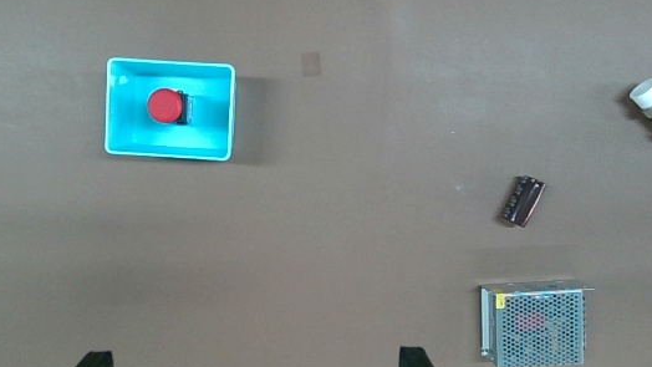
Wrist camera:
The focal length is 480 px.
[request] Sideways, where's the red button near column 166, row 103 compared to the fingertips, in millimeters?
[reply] Left: 128mm
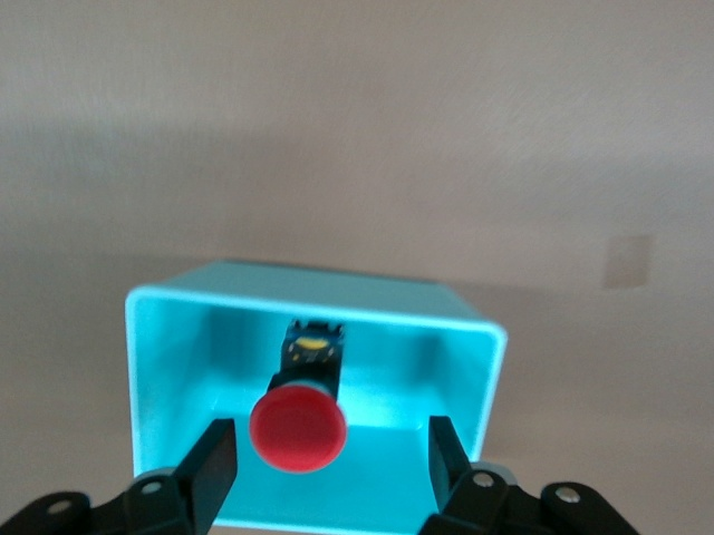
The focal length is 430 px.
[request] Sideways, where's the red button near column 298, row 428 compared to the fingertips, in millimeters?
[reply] Left: 13mm
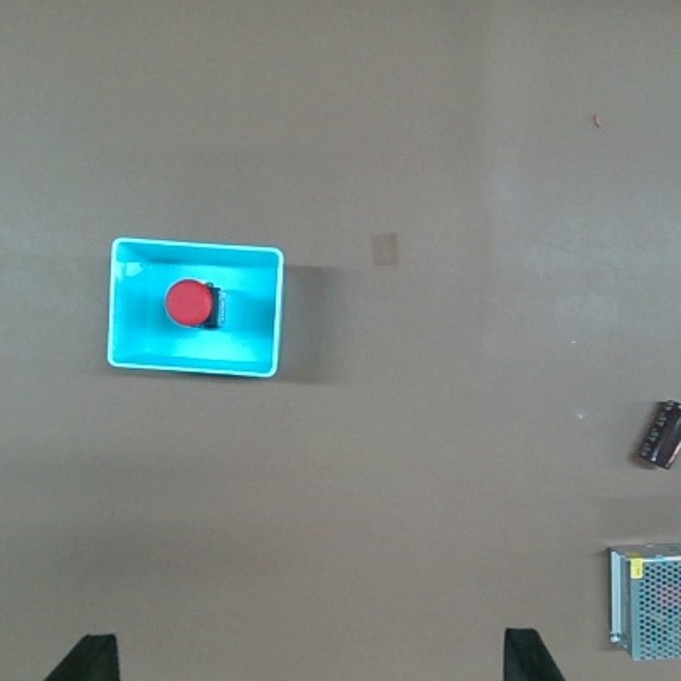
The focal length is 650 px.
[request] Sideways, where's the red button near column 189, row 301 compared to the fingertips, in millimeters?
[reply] Left: 129mm
